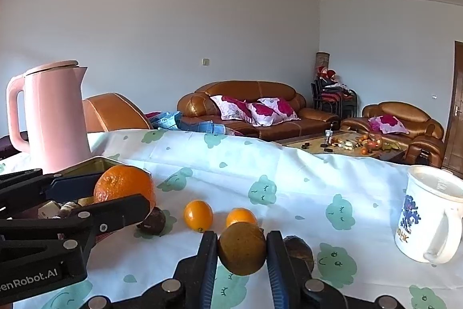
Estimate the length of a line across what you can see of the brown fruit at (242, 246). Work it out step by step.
True size ~ 2.7 cm
Opposite edges: (242, 221), (242, 275)
Size in the image = 275 - 221 = 54 px
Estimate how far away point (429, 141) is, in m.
2.442
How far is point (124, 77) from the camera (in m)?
2.252
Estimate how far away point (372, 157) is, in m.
1.684
